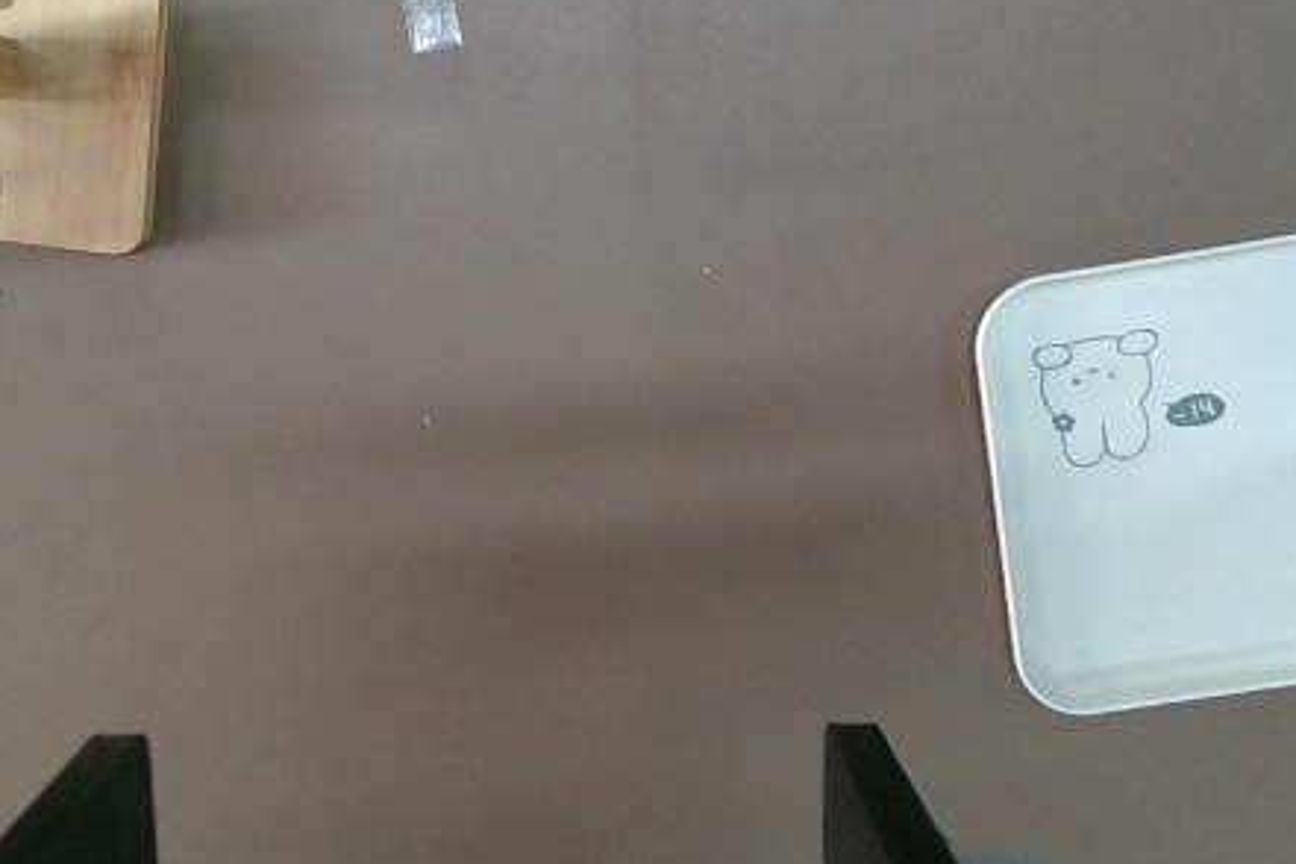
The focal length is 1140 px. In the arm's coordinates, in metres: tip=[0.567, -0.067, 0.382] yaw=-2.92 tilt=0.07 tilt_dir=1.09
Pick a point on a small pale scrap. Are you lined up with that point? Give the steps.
Small pale scrap: pixel (430, 10)
Going straight down, the gripper lands at: (584, 337)
Error right in the image ≈ -0.070 m
Error up in the image ≈ 0.154 m
Image right, in the arm's axes = (cos(yaw), sin(yaw)) = (cos(-2.92), sin(-2.92)) = (-0.976, -0.220)
Image up, in the arm's axes = (-sin(yaw), cos(yaw)) = (0.220, -0.976)
Move = error right × image right + error up × image up = -0.070 × (-0.976, -0.220) + 0.154 × (0.220, -0.976) = (0.102, -0.135) m
New position = tip + move = (0.567, -0.067) + (0.102, -0.135) = (0.669, -0.202) m
Distance to move = √(0.102² + (-0.135)²) = 0.169 m
Lined up (within 0.02 m)? 0.169 ≥ 0.02, so no
